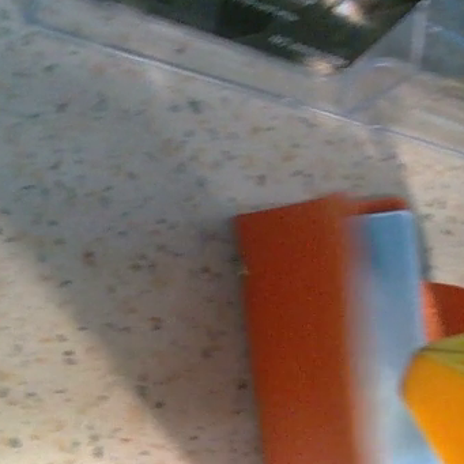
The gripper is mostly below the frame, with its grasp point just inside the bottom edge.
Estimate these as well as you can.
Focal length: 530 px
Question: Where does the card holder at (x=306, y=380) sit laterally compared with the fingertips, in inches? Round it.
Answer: right 1

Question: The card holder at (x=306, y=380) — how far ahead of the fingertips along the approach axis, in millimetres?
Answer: 37

